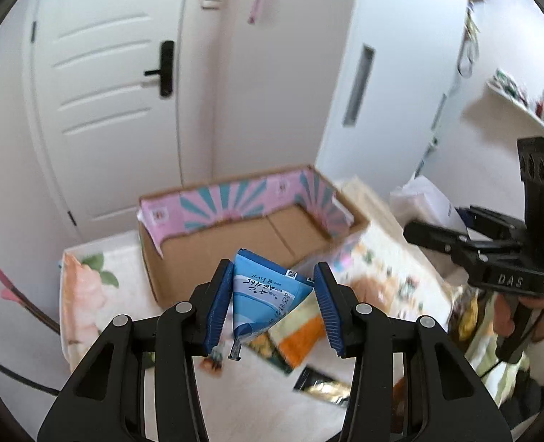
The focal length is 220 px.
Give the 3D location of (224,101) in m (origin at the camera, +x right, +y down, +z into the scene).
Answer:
(-0.214, -0.526, 0.868)

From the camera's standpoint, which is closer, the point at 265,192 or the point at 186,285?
the point at 186,285

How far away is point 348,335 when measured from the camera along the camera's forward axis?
6.8cm

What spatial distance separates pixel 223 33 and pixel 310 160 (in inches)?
30.79

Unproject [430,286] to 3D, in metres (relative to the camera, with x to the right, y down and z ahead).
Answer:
(0.332, 0.143, 0.364)

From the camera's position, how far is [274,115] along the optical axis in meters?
0.57

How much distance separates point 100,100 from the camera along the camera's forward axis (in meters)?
0.67

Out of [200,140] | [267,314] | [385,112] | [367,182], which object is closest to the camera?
[267,314]

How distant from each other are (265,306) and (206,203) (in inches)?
10.71

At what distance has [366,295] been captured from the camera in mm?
314

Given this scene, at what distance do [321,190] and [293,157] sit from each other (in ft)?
0.64

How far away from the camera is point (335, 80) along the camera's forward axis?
1.174ft

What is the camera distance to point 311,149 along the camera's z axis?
0.49 m

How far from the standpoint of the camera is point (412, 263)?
407 millimetres

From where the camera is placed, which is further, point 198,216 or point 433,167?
point 433,167

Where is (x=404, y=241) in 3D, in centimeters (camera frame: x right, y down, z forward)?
(29.6, 4.9, 43.2)

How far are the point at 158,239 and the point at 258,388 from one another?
0.27m

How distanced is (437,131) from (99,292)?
1.64 metres

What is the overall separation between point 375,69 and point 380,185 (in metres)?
0.50

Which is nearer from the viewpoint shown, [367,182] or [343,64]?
[343,64]

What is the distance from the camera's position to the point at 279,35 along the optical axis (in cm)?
43.5

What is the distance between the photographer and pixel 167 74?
757mm

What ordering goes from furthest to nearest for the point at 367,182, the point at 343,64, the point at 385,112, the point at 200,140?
the point at 200,140, the point at 367,182, the point at 385,112, the point at 343,64
